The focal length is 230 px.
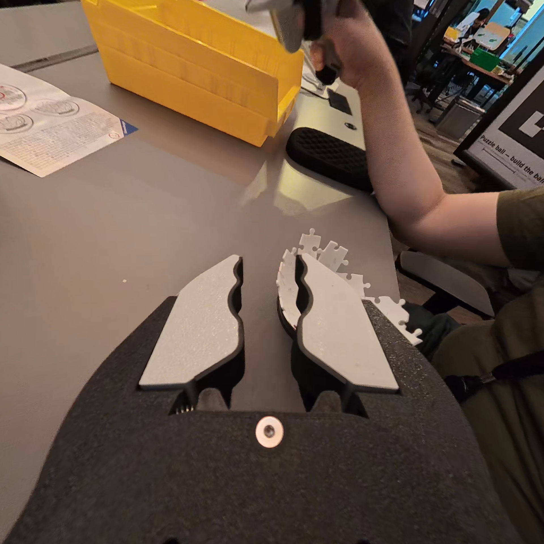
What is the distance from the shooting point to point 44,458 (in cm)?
13.2

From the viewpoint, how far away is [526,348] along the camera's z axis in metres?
0.271

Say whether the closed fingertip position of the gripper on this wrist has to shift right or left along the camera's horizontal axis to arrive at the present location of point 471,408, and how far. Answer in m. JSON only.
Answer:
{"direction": "right", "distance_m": 0.253}

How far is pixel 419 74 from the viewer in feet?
11.479

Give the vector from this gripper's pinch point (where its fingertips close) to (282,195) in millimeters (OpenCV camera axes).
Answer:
(17, -104, 192)

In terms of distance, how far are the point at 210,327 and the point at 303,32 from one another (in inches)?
15.19

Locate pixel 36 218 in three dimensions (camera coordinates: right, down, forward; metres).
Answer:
(-0.216, -0.049, 0.210)

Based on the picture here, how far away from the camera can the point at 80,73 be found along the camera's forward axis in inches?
14.26

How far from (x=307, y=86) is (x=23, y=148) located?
78.6cm

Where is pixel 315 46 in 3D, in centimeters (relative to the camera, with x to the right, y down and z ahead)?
(6.0, -30.6, 31.0)

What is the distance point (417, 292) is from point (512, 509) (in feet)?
4.171

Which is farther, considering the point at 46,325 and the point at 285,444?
the point at 46,325

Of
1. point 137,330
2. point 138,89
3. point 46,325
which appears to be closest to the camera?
point 137,330

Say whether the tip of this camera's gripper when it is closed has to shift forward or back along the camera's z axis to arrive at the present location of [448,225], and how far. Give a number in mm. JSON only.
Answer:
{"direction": "forward", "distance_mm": 212}

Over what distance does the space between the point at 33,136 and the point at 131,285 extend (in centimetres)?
22.9

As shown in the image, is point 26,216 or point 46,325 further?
point 26,216

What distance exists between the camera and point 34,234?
0.659 ft

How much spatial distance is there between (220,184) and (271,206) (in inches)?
2.94

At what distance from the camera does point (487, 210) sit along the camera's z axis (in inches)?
12.97

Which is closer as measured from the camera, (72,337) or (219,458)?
(219,458)

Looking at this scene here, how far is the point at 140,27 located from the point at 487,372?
62.8cm

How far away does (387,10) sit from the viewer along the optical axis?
50.84 inches

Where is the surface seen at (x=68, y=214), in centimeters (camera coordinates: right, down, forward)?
(-19.6, -5.5, 22.1)

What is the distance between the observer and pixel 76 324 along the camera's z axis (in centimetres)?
17.2

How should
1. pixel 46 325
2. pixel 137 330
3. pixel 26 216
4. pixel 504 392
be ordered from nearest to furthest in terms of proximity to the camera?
pixel 137 330 → pixel 46 325 → pixel 26 216 → pixel 504 392

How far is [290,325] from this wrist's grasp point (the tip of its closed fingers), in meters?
0.075

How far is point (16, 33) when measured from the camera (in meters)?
0.376
